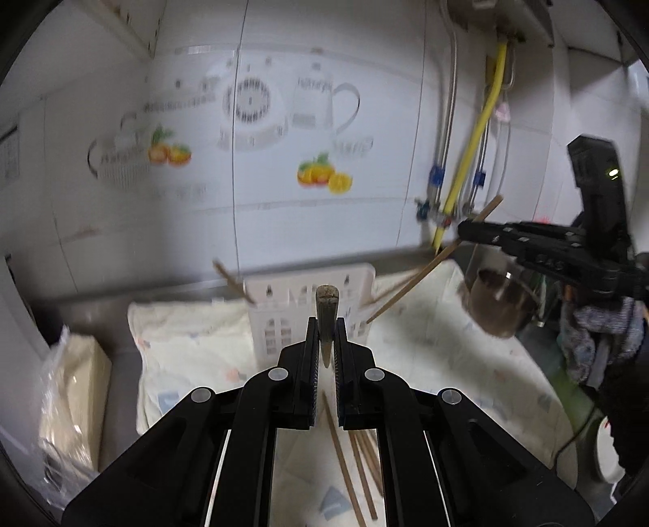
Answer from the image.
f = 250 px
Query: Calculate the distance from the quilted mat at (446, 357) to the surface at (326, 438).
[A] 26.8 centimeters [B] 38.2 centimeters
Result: [A] 26.8 centimeters
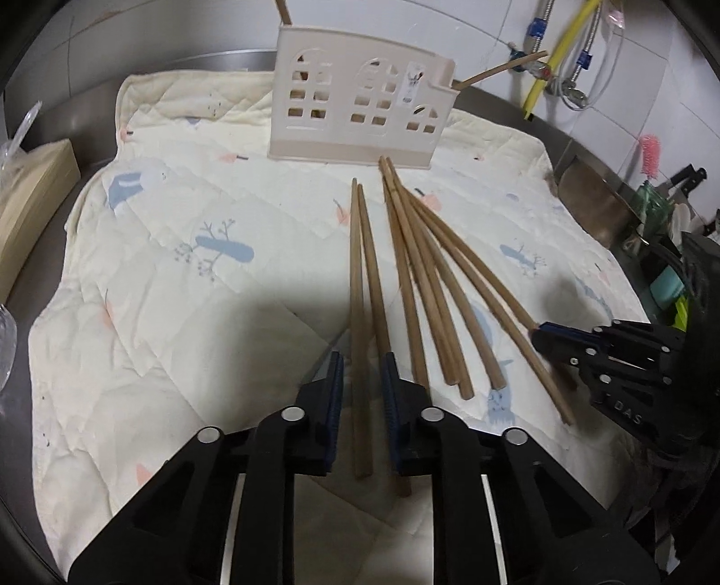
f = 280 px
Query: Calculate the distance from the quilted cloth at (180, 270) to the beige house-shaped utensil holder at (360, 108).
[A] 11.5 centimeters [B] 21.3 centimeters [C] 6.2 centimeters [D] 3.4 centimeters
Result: [B] 21.3 centimeters
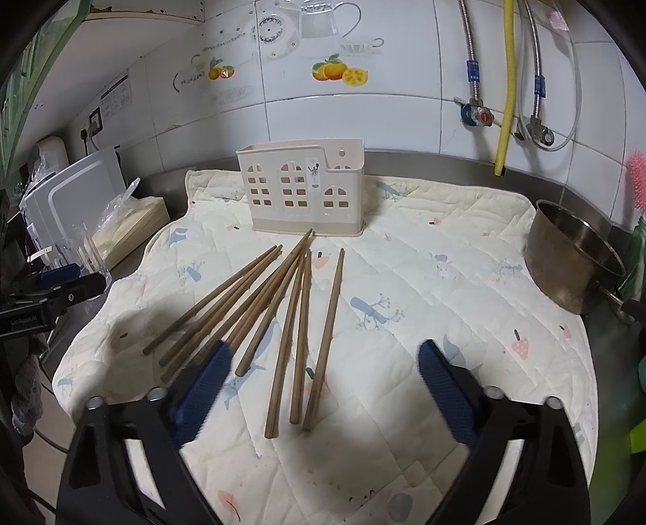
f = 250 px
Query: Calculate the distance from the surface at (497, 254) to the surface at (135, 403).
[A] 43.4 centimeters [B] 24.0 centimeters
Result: [A] 43.4 centimeters
